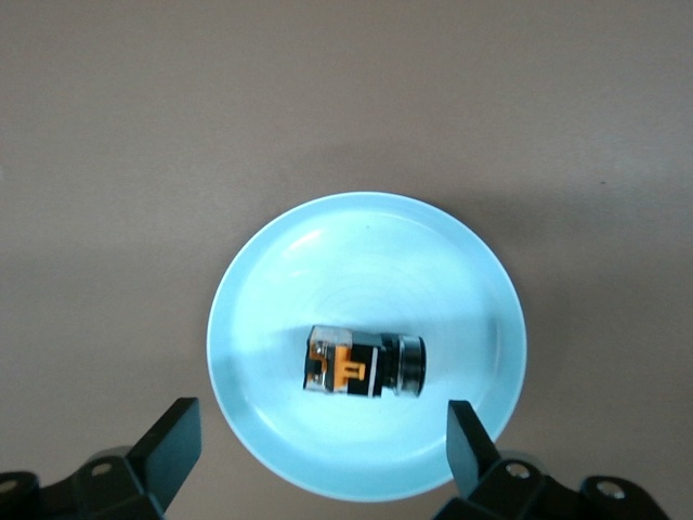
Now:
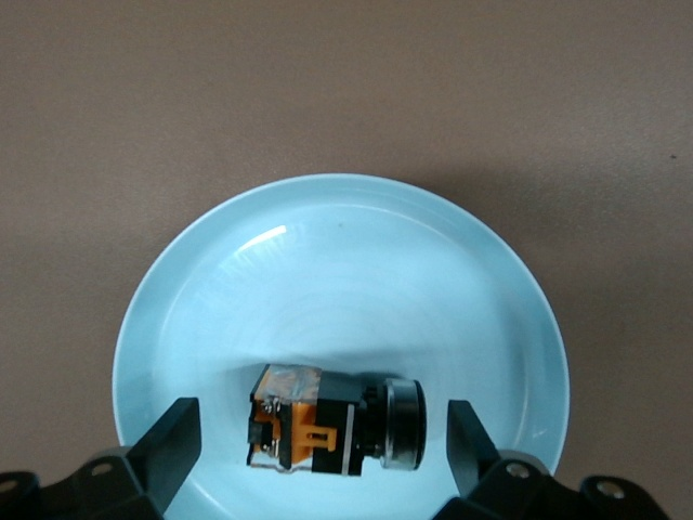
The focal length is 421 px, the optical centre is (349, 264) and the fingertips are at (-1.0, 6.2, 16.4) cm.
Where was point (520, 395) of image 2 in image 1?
[493, 352]
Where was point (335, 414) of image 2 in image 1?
[364, 354]
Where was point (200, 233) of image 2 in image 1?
[269, 233]
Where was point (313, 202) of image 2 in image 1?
[349, 210]
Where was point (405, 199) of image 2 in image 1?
[414, 210]
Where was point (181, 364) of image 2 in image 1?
[253, 324]
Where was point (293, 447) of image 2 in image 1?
[335, 377]
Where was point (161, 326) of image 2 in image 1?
[241, 298]
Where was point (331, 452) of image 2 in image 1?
[361, 380]
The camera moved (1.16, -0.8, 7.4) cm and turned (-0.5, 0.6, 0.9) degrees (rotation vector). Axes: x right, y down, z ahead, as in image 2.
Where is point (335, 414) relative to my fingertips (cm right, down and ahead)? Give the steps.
In image 1: (364, 354)
Lens distortion: small
Corrected for the turn = (364, 354) rotated by (0.5, -0.6, -0.9) degrees = (361, 350)
Shift in y = 350 - 414 = -64 px
Pixels from centre = 350 - 264 = 86 px
Depth = (focal length × move down - pixels from centre × move ahead) / shift = (421 × (-0.8) - 86 × 7.4) / (-64) = (-336.8 - 636.4) / (-64) = -973.2 / (-64) = 15.2 cm
Right of the camera = (x - centre x) × depth / focal length = (335 - 349) × 15.2 / 421 = -0.5 cm
Down from the camera = (y - centre y) × depth / focal length = (414 - 264) × 15.2 / 421 = 5.4 cm
Offset = (right, down, depth) - fingertips = (-0.5, 5.4, 15.2) - (-1.0, 6.2, 16.4) = (0.5, -0.8, -1.2) cm
Between the fingers? yes
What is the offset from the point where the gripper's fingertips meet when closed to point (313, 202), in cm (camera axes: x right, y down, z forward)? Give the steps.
In image 1: (349, 210)
Lens distortion: small
Corrected for the turn = (349, 210) rotated by (0.5, -0.6, -0.9) degrees = (344, 206)
Shift in x = 344 - 313 = 31 px
Pixels from centre = 344 - 349 = -5 px
Depth = (focal length × move right - pixels from centre × move ahead) / shift = (421 × 1.16 - (-5) × 7.4) / 31 = (488.36 - (-37)) / 31 = 525.36 / 31 = 16.9 cm
Right of the camera = (x - centre x) × depth / focal length = (313 - 349) × 16.9 / 421 = -1.4 cm
Down from the camera = (y - centre y) × depth / focal length = (202 - 264) × 16.9 / 421 = -2.5 cm
Offset = (right, down, depth) - fingertips = (-1.4, -2.5, 16.9) - (-1.0, 6.2, 16.4) = (-0.4, -8.7, 0.5) cm
Between the fingers? no
